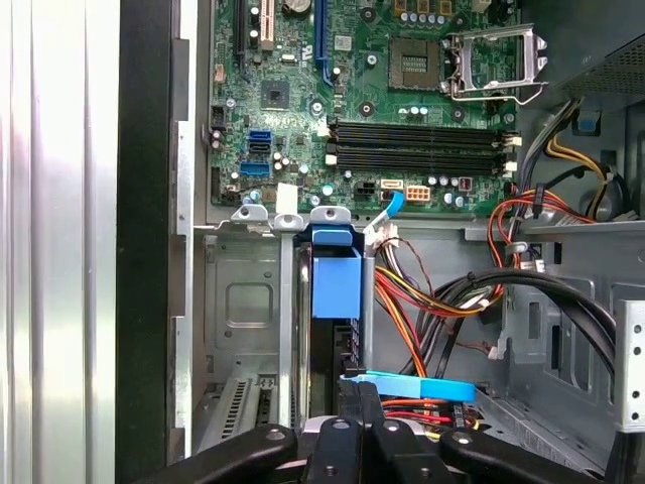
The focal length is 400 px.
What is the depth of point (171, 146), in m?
0.152
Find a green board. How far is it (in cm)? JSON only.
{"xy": [240, 93], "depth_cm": 30.8}
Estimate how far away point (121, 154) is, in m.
0.147
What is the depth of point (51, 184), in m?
0.310
